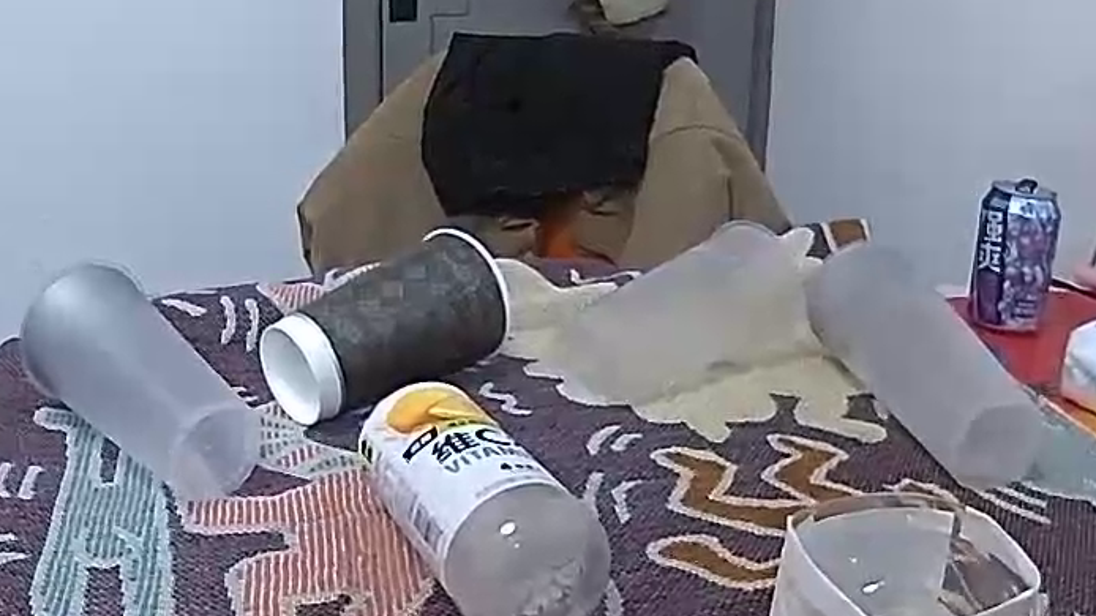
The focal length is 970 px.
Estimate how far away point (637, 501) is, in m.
0.476
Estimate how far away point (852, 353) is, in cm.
60.2
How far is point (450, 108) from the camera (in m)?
1.158
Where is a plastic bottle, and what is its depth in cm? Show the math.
Location: (514, 547)
Edge pixels: (430, 563), (534, 459)
Apparent size = sqrt((534 - 430)**2 + (563 - 459)**2) = 147 px
Physical size ~ 5.7 cm
Depth = focal length * physical size / apparent size = 970 * 5.7 / 147 = 37.6 cm
